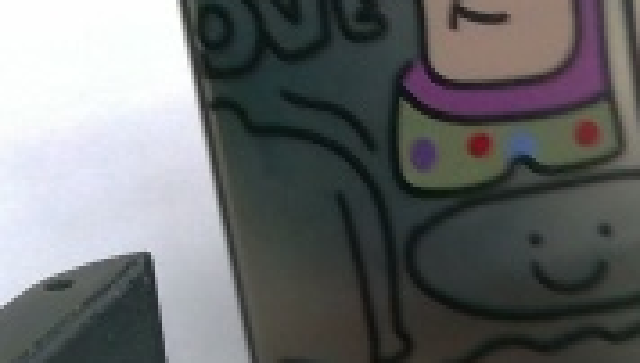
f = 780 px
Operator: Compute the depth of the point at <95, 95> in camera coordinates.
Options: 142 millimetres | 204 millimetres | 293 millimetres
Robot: 204 millimetres
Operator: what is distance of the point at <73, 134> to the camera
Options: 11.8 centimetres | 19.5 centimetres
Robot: 19.5 centimetres
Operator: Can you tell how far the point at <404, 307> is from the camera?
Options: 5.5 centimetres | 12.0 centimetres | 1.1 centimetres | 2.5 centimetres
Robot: 12.0 centimetres
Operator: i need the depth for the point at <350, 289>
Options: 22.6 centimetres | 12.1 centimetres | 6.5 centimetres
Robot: 12.1 centimetres
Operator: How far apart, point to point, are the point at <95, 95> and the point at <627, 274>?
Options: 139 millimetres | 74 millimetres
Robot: 139 millimetres
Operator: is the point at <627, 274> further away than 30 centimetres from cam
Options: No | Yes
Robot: No
